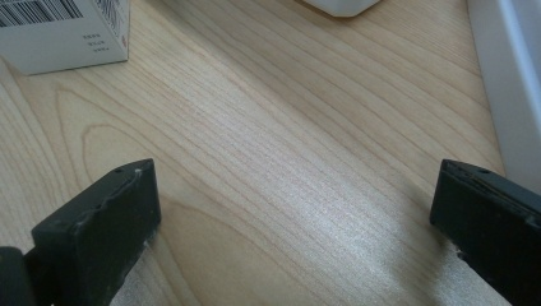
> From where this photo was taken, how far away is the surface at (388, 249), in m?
About 0.092 metres
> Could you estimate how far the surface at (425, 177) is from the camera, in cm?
About 10.3 centimetres
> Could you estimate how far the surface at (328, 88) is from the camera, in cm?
About 12.2 centimetres
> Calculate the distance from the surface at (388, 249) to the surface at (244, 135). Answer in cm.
About 6.6 centimetres
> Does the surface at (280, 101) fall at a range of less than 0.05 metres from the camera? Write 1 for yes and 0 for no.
0
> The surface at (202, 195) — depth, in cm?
About 10.0 centimetres
